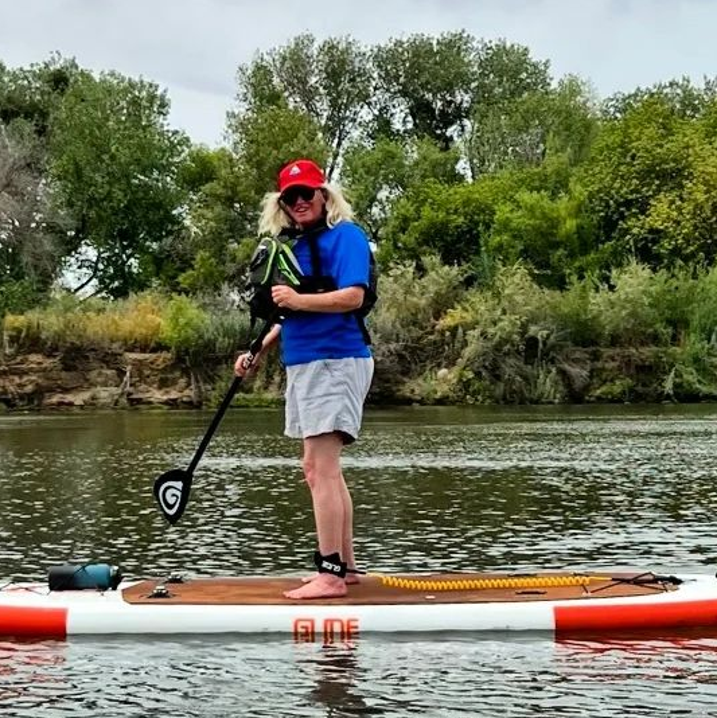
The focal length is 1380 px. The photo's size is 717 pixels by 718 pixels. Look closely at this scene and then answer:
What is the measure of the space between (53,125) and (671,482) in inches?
2388

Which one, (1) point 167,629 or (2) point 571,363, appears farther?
(2) point 571,363

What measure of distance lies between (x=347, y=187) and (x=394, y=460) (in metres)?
44.6

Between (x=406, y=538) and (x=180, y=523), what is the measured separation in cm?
274

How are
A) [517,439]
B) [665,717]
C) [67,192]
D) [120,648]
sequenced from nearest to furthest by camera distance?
[665,717] < [120,648] < [517,439] < [67,192]

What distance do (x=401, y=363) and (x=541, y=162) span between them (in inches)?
925

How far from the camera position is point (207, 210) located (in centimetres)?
6422

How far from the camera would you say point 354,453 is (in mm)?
25064

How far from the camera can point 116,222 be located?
68.9 meters

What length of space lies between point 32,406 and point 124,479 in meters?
34.7

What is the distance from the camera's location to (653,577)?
893 cm

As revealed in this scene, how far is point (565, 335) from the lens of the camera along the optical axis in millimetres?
51661

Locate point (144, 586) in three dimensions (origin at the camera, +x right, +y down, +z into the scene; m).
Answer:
(-1.38, 1.47, 8.85)

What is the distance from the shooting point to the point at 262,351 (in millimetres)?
9170

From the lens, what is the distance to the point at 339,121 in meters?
77.7

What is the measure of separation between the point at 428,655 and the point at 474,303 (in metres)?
43.9

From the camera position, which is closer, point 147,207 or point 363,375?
point 363,375

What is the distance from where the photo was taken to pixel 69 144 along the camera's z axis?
231ft

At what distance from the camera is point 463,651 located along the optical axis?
7.87 metres

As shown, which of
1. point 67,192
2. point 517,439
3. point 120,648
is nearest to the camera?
point 120,648

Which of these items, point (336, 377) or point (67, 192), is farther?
point (67, 192)

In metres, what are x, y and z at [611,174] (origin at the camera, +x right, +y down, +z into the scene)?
(11.22, -8.21, 61.96)

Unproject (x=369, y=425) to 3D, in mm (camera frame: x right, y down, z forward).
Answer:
(279, 1742, 36152)
